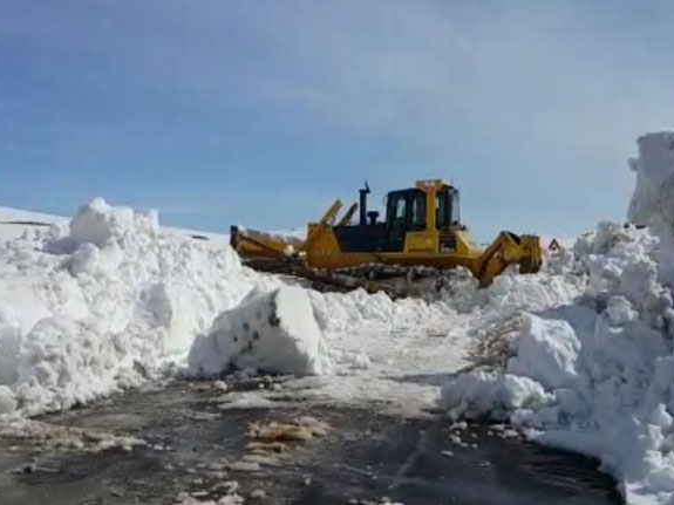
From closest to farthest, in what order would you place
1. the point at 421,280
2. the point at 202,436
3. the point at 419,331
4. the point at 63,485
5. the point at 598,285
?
1. the point at 63,485
2. the point at 202,436
3. the point at 598,285
4. the point at 419,331
5. the point at 421,280

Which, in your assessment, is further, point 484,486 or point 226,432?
point 226,432

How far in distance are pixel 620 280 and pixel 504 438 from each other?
2399 millimetres

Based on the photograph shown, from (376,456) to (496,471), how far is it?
0.87 meters

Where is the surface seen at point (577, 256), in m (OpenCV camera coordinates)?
(5.29, 0.08, 21.43)

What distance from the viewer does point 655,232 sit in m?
9.33

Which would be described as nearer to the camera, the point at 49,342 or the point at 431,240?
the point at 49,342

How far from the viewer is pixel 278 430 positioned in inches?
300

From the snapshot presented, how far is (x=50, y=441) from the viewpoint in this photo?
7245 mm

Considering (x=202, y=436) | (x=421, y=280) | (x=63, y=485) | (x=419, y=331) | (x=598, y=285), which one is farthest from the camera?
(x=421, y=280)

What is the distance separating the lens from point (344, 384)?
9985 mm

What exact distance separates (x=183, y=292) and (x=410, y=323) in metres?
5.06

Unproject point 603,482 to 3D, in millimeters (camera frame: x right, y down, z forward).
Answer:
(1765, 1524, 6457)

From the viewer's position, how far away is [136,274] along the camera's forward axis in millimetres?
12060

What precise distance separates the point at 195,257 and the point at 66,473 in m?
7.52

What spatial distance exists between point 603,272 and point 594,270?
360 mm

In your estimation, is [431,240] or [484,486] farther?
[431,240]

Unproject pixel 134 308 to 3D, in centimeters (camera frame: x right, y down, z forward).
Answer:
(-238, 66, 1141)

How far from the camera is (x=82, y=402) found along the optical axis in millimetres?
8748

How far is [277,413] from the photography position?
28.0 ft

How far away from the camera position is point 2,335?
28.4 ft

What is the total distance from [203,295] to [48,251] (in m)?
2.08

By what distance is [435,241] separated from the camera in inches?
803
